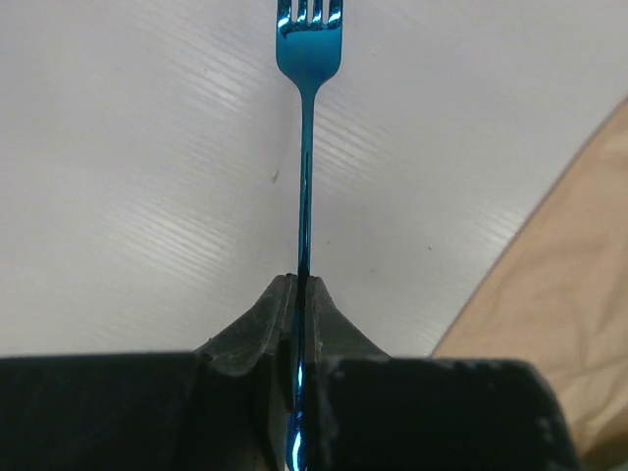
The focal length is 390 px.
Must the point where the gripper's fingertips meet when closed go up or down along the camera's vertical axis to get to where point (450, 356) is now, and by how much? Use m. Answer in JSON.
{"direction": "down", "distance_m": 0.055}

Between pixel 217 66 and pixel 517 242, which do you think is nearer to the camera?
pixel 217 66

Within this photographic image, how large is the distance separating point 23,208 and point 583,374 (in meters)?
0.335

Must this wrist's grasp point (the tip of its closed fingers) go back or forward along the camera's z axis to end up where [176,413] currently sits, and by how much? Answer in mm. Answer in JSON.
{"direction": "back", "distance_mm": 117}

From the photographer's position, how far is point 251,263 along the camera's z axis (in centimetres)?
20.2

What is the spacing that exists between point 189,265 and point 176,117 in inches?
2.90

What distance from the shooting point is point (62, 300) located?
0.653 ft

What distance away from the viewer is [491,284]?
0.717 ft

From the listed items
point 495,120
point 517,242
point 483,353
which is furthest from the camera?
point 483,353

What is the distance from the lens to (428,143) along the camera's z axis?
0.191m

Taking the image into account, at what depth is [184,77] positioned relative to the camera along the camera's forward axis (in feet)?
0.564

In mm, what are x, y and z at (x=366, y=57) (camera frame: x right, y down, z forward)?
(22, -84, 176)

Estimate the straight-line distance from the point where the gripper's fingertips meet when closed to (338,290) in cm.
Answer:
6.5

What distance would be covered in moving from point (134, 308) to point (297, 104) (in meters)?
0.136

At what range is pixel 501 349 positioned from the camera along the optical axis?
23.3 cm

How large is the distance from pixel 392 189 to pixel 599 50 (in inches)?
4.72

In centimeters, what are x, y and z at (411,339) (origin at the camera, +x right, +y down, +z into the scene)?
(5.5, 5.8, 22.5)

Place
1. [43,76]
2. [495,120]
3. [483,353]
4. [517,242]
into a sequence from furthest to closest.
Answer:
[483,353] > [517,242] > [495,120] > [43,76]

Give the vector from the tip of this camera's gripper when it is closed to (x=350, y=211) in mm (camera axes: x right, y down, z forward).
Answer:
(21, -30, 49)

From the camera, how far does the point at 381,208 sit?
19.9 cm

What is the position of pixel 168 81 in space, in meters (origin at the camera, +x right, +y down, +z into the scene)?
(-0.068, -0.071, 0.172)

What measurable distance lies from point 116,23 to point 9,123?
0.220 feet

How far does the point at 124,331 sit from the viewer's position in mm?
207

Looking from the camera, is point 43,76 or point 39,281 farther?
point 39,281

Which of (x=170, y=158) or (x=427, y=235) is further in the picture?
(x=427, y=235)

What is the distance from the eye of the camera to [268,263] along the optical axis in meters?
0.203

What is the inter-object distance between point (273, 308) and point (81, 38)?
0.151 meters
